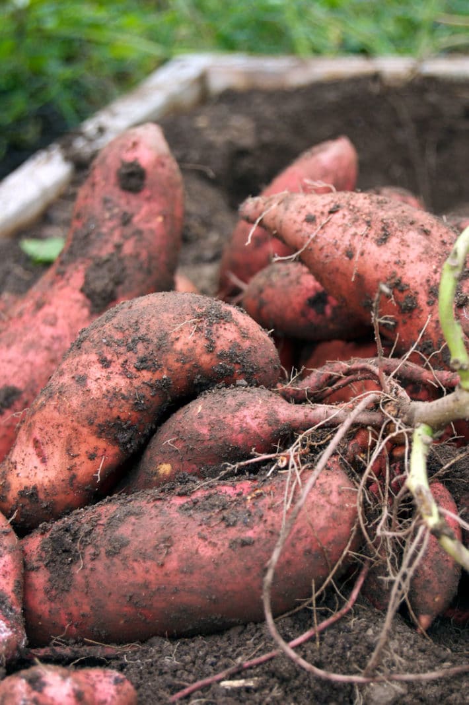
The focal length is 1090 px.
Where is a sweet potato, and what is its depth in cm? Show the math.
Position in the image: (183, 560)
Edge pixels: (24, 594), (355, 521)
Apparent size = sqrt((355 - 24)^2 + (594 - 521)^2) = 339 px
Physical size ≈ 17.7 cm
Depth = focal length * physical size / apparent size = 1090 * 17.7 / 339 = 56.9 cm
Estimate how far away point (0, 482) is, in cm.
61.8
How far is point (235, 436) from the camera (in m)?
0.595
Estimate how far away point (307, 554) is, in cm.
56.1
